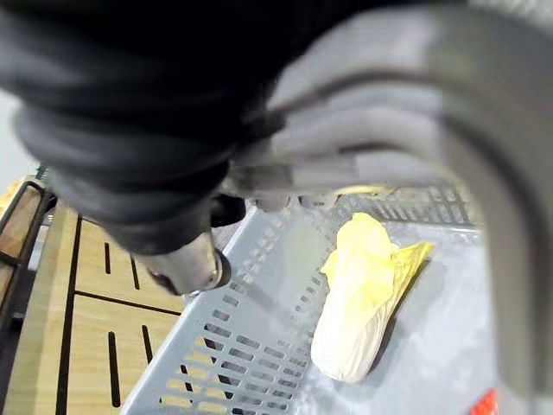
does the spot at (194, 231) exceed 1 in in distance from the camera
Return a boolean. true
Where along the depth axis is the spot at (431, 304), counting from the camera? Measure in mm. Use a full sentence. The depth of the spot at (431, 304) is 258 mm.
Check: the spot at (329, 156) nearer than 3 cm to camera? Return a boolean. false
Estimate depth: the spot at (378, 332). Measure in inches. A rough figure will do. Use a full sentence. From the lens, the spot at (378, 332) is about 10 in away.
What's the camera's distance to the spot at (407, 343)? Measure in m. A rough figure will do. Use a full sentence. The distance between the lens and the spot at (407, 343) is 0.26 m.
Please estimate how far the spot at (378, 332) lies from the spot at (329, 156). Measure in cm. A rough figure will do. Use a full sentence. distance from the spot at (378, 332) to the spot at (329, 156) is roughly 24 cm
